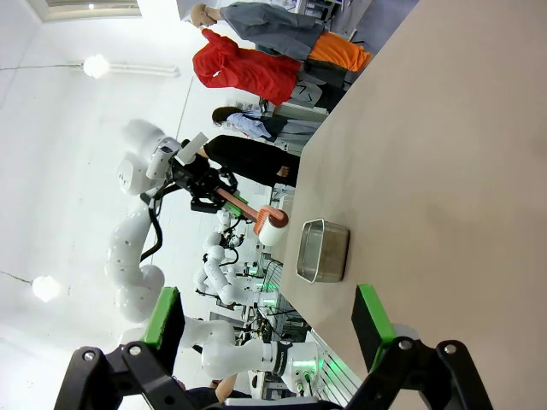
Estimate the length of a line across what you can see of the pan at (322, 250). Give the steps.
True size ≈ 11.4 cm
Opposite edges: (318, 282), (328, 221)
Size in the image = √((328 - 318)² + (282 - 221)²) = 62 px
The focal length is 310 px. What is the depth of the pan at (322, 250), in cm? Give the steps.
Distance from the camera = focal length × true size / size in the image = 310 × 11.4 / 62 = 57.0 cm
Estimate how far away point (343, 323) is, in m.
0.520
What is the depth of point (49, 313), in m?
3.597
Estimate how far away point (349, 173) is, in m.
0.640
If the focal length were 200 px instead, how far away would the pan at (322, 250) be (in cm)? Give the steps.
Distance from the camera = focal length × true size / size in the image = 200 × 11.4 / 62 = 36.8 cm
